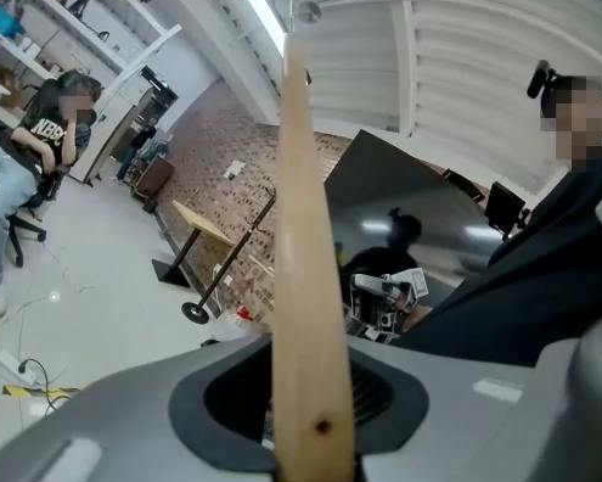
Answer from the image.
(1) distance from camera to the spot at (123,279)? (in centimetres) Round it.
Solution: That's 114 centimetres.
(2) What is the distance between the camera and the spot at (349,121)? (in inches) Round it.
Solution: Roughly 83 inches.
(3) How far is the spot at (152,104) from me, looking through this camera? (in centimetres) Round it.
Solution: Somewhere near 315 centimetres.
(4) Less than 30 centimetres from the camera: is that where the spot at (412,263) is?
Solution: no
